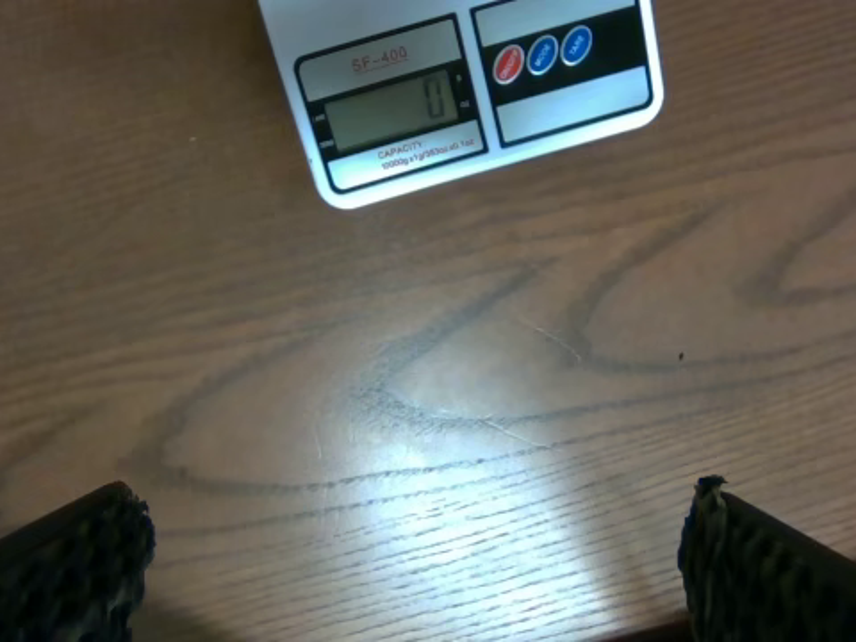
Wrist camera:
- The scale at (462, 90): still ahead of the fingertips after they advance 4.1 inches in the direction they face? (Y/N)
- Y
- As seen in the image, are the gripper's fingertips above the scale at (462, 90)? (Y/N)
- N
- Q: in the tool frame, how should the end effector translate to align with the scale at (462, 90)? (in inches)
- 0.7 inches right, 2.1 inches up
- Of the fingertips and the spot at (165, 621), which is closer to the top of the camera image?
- the fingertips
